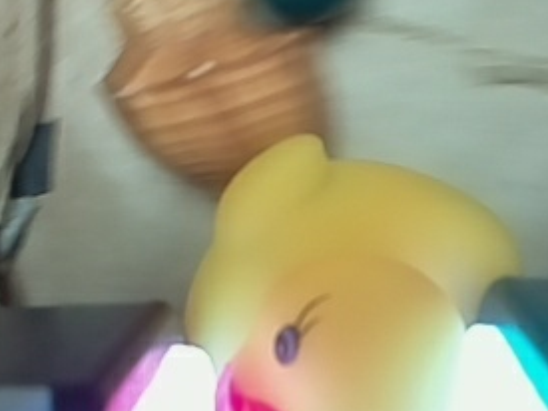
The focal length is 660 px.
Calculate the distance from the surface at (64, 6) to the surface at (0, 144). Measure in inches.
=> I get 1.1 in.
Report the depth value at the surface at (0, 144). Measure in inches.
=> The camera is 4.8 in from the surface at (0, 144).
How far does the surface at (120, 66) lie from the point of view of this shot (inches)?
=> It's 3.9 in away.
